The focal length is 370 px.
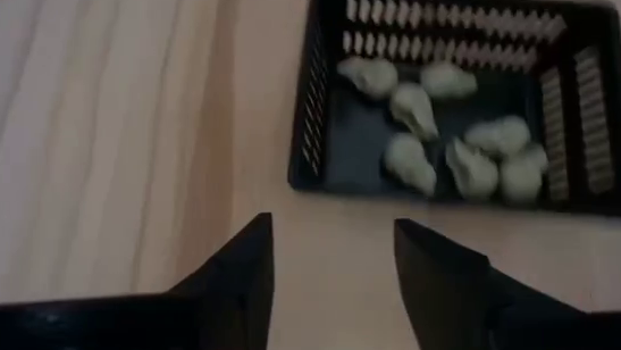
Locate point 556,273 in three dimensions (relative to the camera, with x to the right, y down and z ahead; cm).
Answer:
(13.3, 5.3, 19.3)

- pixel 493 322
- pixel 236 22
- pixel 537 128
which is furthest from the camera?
pixel 236 22

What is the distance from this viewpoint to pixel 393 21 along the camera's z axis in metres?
0.198

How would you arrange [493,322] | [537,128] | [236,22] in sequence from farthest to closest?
[236,22]
[537,128]
[493,322]

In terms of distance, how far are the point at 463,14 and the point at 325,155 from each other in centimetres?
10.5

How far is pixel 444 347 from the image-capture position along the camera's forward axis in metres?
0.076

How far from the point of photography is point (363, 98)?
216 millimetres

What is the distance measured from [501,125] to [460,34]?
5.5 centimetres

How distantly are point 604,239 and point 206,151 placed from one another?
229 millimetres

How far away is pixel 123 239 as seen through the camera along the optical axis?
200 mm

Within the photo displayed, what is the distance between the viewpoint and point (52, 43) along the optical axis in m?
0.230

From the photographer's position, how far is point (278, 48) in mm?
227

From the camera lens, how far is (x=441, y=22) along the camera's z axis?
0.196 metres

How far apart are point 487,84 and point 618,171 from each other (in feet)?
0.275

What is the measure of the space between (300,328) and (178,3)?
20.9 centimetres

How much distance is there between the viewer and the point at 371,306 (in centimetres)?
19.1

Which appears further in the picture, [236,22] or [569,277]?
[236,22]

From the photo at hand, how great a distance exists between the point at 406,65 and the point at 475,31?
0.041 m

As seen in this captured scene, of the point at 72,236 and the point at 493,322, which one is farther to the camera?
the point at 72,236

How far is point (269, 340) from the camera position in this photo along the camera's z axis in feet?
0.615

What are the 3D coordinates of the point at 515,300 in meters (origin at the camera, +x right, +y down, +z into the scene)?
(0.035, 0.022, 0.062)

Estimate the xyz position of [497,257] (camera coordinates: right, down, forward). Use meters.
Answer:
(0.102, 0.045, 0.196)
